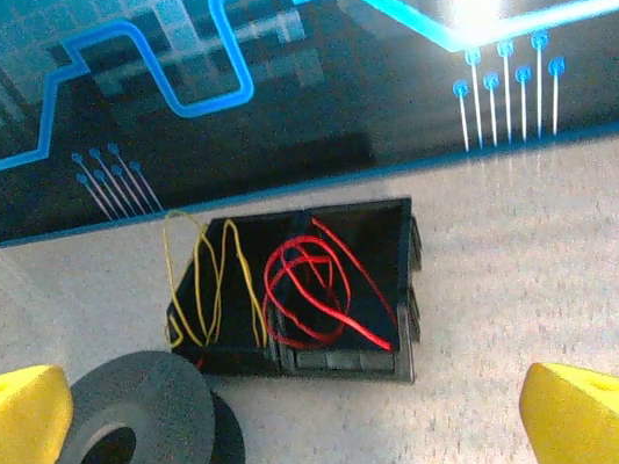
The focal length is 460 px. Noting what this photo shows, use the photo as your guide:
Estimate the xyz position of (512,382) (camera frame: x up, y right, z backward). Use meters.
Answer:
(-0.125, 0.169, -0.389)

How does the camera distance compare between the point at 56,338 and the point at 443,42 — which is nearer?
the point at 443,42

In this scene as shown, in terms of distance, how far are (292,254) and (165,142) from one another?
33.9 cm

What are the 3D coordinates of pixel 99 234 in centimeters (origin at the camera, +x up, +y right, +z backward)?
(-0.5, -36.4, -76.9)

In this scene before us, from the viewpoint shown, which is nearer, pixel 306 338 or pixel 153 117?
pixel 306 338

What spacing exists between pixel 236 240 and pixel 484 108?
365 mm

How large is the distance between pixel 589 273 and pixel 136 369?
0.441 meters

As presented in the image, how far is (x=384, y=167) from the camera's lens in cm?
67.3

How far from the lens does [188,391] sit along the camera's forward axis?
1.300ft

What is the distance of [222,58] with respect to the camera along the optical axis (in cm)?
58.6

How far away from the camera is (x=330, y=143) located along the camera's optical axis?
0.658 meters

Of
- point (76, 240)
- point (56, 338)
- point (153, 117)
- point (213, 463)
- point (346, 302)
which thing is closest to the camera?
point (213, 463)

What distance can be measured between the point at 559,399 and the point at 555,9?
1.832 ft

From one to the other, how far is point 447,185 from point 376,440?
0.333 metres

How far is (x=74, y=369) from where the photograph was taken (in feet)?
1.811

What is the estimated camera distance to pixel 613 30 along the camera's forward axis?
52.0 centimetres

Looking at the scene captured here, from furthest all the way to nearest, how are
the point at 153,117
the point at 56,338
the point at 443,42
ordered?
the point at 153,117 > the point at 56,338 > the point at 443,42

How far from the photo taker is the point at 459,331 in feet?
1.436

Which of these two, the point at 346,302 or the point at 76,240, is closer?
the point at 346,302

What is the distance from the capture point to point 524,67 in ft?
1.830

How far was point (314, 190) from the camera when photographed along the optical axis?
67.9 cm

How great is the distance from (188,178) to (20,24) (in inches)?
12.16

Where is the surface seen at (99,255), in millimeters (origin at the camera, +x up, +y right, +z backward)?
(-39, -341, -720)
